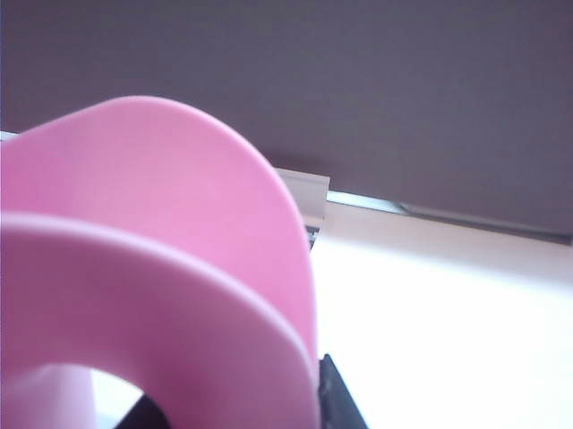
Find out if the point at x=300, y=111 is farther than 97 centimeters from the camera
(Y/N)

N

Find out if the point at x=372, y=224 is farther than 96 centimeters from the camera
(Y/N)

N

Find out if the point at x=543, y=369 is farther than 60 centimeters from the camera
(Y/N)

N

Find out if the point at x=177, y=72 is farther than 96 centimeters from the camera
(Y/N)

N

